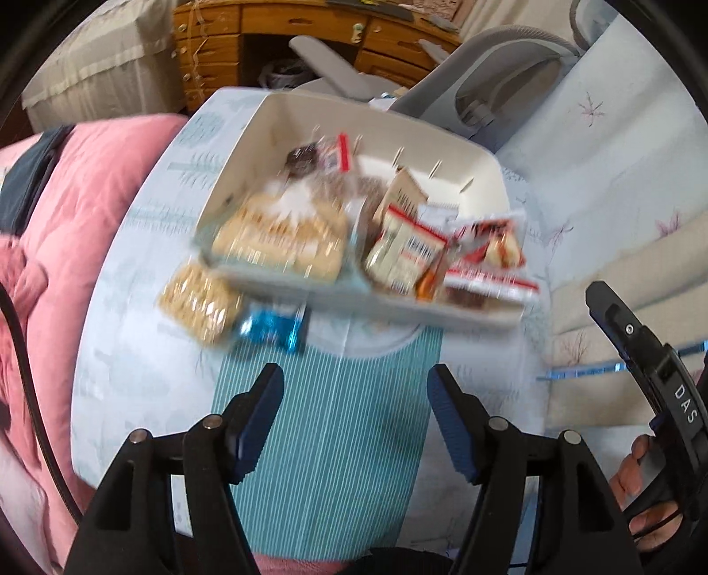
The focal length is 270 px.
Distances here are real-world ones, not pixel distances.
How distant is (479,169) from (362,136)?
6.85 inches

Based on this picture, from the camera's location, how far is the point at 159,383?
0.227 m

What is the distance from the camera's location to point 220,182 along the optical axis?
0.209 meters

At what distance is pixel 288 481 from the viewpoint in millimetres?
231

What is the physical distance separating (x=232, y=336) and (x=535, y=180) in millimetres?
610

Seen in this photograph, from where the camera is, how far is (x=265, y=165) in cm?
31.3

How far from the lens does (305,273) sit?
20.0 cm

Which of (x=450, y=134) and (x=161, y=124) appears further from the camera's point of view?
(x=161, y=124)

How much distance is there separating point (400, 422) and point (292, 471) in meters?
0.127

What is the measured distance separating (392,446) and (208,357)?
0.712ft

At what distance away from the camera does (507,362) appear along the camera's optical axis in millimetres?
326

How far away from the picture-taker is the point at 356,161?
0.354m

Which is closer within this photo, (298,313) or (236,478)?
(236,478)

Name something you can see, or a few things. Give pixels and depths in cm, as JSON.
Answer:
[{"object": "snack-filled bin", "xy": [443, 133], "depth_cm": 29.7}]

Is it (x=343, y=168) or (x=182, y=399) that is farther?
(x=343, y=168)

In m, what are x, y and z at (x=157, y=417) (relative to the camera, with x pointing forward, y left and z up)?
(0.215, 0.208, -0.125)

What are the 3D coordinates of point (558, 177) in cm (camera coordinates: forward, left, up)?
(37.9, -40.2, 23.9)

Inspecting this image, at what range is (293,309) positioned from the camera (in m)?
0.272
